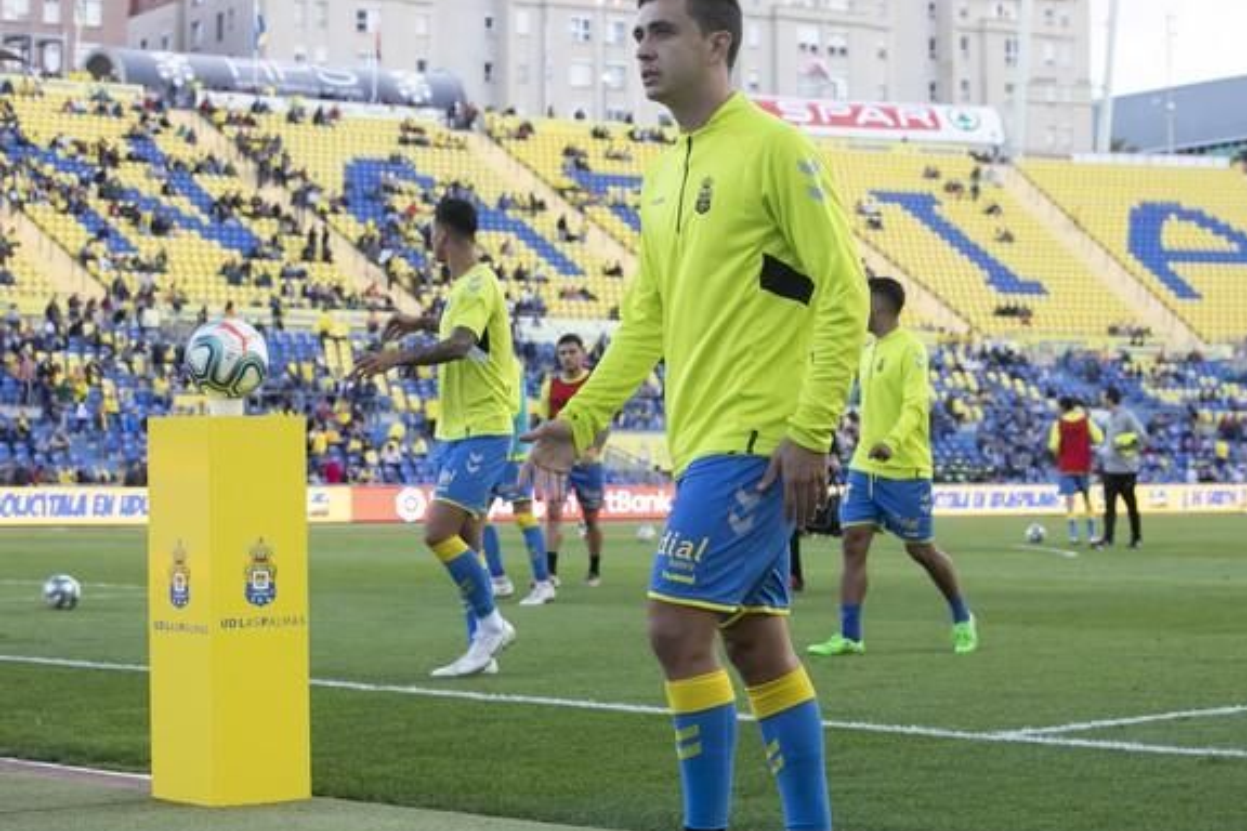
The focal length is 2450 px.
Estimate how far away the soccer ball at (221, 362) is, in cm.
849.2
